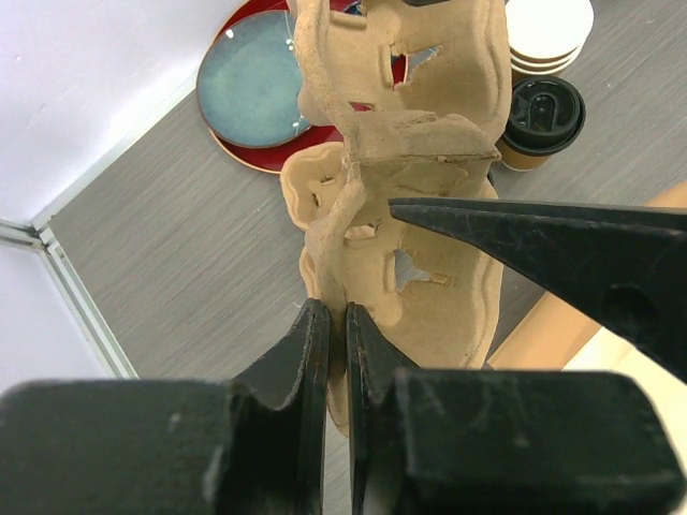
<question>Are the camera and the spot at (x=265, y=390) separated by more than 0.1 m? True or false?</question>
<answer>false</answer>
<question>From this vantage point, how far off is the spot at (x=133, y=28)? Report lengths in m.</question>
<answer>0.554 m</answer>
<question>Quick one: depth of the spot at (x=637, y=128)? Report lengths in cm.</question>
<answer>50.8 cm</answer>
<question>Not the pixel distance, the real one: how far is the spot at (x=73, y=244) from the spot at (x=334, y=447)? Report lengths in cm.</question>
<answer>49.9 cm</answer>
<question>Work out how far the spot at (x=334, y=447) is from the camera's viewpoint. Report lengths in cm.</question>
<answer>52.2 cm</answer>
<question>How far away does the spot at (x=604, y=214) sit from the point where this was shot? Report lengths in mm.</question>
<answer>66 mm</answer>
